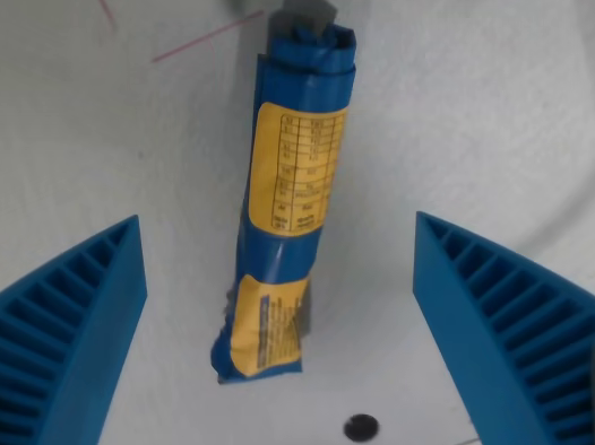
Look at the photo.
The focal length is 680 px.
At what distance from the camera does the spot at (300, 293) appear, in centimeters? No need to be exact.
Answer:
28 cm
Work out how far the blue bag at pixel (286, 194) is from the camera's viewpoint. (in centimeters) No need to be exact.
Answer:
25 cm
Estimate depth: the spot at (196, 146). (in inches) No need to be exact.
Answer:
11 in
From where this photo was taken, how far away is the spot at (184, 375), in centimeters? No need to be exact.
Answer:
33 cm
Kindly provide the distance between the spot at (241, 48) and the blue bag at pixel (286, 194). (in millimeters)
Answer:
60 mm
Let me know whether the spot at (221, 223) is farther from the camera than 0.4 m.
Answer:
No
